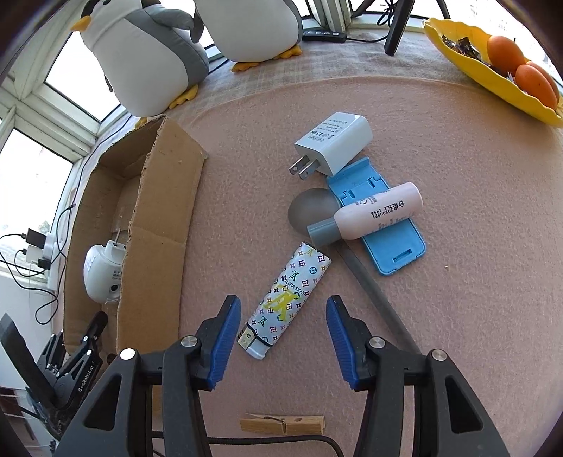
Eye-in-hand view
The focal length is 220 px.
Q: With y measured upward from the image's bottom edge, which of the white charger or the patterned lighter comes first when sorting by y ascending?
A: the patterned lighter
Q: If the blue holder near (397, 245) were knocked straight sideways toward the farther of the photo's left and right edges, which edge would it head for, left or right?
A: left
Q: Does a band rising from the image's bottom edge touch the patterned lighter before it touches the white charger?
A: yes
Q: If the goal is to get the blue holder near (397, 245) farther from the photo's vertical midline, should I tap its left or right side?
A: left
